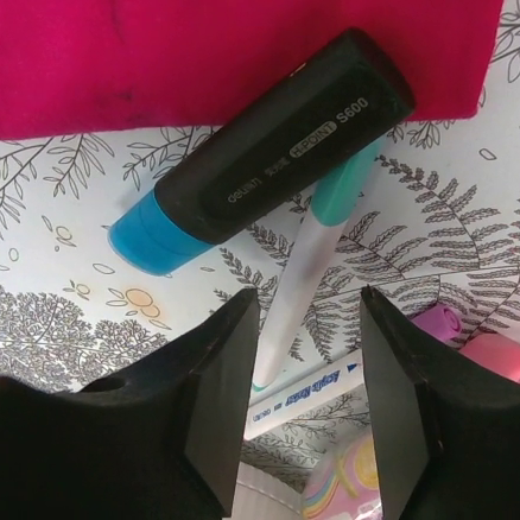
Operator: Suppose the picture is drawn on a screen starting at its top row. Which shows up first, the teal-capped marker near 337,192 or the black marker near 348,95?
Robot: the black marker
Operator: Which of the teal-capped marker near 337,192 or the black marker near 348,95 would a wiper moving upward from the image's bottom border reach sooner?
Robot: the teal-capped marker
Operator: Using clock directions with 12 straight ahead, is the black marker near 348,95 nearer 3 o'clock or 9 o'clock for someone in front of the camera facing it?
Robot: 9 o'clock
